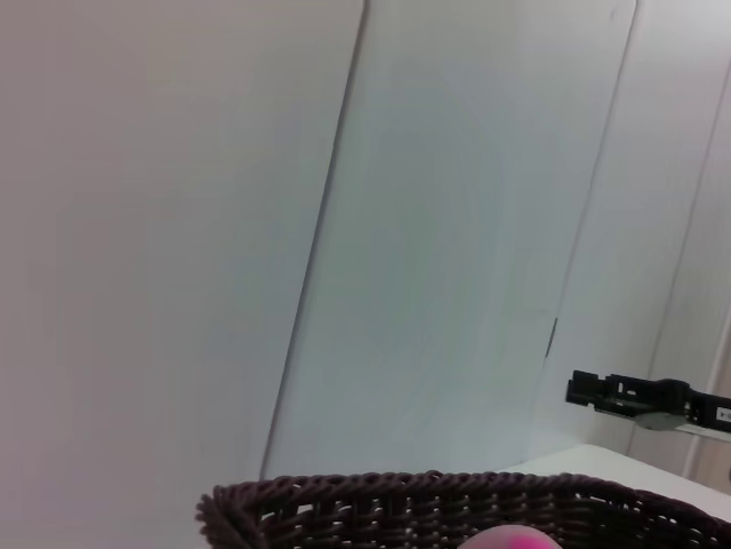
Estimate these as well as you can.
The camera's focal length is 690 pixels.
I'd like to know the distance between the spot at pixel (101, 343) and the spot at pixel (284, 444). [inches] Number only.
6.7

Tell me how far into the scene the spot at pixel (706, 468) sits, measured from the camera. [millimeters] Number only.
1167

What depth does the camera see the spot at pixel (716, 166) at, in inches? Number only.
42.1

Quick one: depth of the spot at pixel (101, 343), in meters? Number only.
0.365

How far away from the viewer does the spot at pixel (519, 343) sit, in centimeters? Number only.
72.1

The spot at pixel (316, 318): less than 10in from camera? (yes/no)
no

